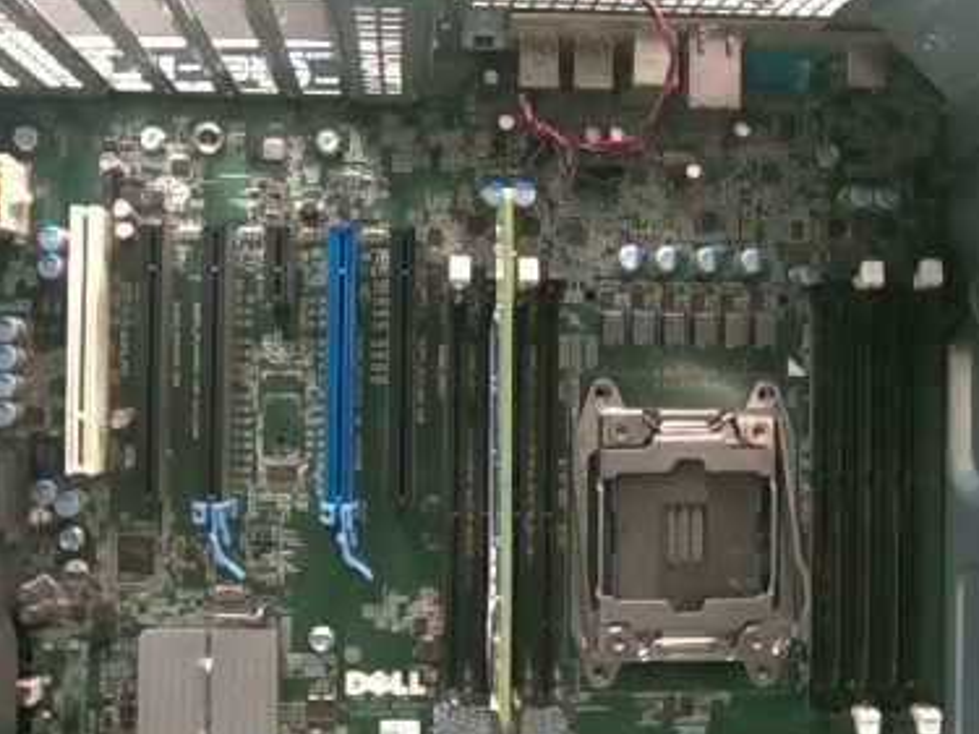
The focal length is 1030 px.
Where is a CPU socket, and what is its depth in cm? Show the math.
Position in the image: (690, 573)
Endpoints: (690, 411), (690, 662)
Span in the image = 662 - 411 = 251 px
True span: about 8.3 cm
Depth = focal length * true span / span in the image = 1030 * 8.3 / 251 = 34.1 cm
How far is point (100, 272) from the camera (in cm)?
33.0
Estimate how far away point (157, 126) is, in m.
0.342
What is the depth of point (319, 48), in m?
0.287
